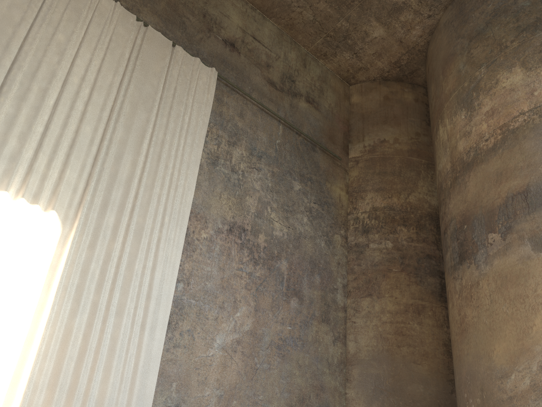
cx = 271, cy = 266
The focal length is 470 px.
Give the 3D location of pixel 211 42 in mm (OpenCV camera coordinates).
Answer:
(-1209, -4579, 9529)

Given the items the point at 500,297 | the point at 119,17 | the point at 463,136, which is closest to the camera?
the point at 500,297

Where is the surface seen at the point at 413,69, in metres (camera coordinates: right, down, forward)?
(3.69, -5.08, 12.03)

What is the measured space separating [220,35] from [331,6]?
2.88 meters

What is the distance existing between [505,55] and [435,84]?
82.7 inches

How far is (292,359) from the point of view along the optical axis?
27.2 feet

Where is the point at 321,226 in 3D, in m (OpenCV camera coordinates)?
(1.08, -0.86, 9.98)

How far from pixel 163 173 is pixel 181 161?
454 mm

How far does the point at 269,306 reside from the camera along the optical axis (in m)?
8.32

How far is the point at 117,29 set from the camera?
25.6ft

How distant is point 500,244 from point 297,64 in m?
6.77

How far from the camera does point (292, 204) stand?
959 centimetres

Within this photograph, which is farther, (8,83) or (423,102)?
(423,102)

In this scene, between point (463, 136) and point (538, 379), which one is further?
point (463, 136)

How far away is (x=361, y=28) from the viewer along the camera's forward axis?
1115 centimetres

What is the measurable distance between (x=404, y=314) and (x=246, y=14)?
7.55 m

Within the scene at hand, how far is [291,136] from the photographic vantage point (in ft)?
33.7

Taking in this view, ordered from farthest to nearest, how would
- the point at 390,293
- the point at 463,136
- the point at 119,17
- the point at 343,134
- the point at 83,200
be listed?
the point at 343,134 → the point at 390,293 → the point at 463,136 → the point at 119,17 → the point at 83,200

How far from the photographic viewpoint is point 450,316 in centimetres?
860

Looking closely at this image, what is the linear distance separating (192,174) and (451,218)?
4.86 meters

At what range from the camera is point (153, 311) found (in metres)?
6.63

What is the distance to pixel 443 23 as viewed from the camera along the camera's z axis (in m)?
10.5

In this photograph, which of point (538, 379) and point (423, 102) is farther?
point (423, 102)
